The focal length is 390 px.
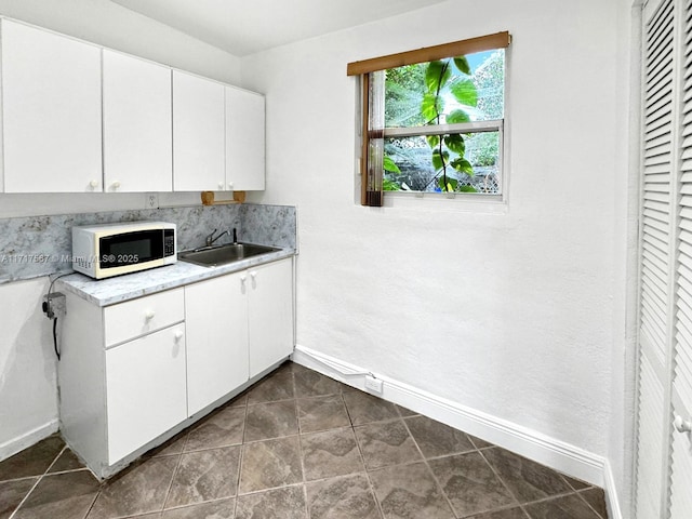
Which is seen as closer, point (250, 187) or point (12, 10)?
point (12, 10)

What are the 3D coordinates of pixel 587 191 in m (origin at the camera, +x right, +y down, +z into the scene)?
(1.13, -0.32, 1.82)

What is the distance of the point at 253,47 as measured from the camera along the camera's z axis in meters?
2.93

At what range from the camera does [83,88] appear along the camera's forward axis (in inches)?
75.2

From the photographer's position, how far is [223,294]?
7.90ft

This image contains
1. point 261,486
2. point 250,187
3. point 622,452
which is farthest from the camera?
point 250,187

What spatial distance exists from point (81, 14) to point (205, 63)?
33.7 inches

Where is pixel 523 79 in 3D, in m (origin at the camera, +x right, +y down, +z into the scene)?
(0.89, -0.90, 1.95)

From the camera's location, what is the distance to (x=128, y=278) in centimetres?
210

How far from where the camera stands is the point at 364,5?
226 cm

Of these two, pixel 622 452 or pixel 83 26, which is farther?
pixel 83 26

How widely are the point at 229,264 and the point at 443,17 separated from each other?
190 cm

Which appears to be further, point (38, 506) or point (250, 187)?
point (250, 187)

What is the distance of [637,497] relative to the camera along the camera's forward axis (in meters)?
1.43

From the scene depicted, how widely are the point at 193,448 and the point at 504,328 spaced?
5.98 feet

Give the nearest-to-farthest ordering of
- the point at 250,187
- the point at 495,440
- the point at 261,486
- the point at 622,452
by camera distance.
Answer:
1. the point at 622,452
2. the point at 261,486
3. the point at 495,440
4. the point at 250,187

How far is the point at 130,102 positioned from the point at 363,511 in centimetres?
236

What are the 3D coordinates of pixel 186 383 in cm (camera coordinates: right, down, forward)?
(-91, 70, 221)

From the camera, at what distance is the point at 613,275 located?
1.79m

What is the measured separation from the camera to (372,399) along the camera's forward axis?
8.64 feet

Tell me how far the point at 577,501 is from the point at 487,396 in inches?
23.8

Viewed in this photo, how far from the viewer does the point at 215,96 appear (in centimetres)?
258

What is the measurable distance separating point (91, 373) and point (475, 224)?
2.11 meters
